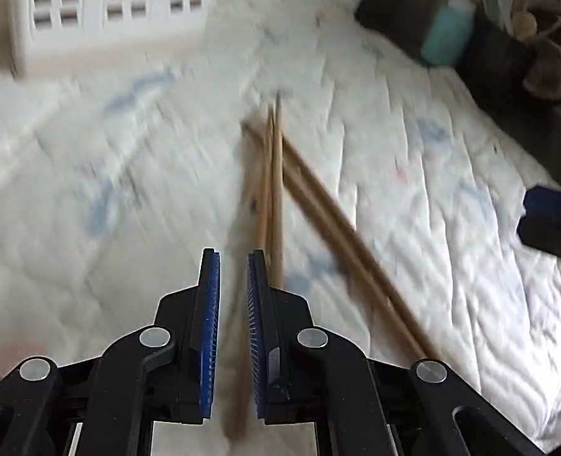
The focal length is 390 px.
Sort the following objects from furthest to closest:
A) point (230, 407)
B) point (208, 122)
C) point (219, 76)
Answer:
point (219, 76), point (208, 122), point (230, 407)

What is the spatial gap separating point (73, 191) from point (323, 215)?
0.506 ft

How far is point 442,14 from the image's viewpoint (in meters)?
0.497

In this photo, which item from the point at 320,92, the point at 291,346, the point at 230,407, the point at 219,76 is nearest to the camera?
the point at 291,346

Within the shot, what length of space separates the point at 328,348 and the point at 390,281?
0.154 m

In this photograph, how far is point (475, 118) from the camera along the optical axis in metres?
0.425

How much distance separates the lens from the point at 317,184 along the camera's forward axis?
0.259 metres

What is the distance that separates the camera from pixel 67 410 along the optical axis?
6.5 centimetres

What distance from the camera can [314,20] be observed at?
1.621 ft

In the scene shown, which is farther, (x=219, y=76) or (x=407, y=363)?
(x=219, y=76)

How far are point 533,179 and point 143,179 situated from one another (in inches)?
16.06

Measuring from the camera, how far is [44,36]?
9.18 inches

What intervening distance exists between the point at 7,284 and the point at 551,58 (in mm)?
874

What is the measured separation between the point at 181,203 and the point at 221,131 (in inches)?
3.16

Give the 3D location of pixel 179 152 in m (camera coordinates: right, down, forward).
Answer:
(-0.067, -0.050, 0.249)

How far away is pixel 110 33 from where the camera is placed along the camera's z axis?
26.8 centimetres

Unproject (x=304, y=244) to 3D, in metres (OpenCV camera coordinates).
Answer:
(0.014, 0.010, 0.229)

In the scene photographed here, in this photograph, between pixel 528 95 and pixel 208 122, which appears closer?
pixel 208 122

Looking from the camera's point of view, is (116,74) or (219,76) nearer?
(116,74)

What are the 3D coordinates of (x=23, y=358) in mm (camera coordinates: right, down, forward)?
(-109, 63, 137)

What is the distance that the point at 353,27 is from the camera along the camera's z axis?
526mm

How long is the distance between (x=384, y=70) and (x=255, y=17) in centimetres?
17.6

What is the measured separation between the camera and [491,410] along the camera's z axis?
6.2 cm
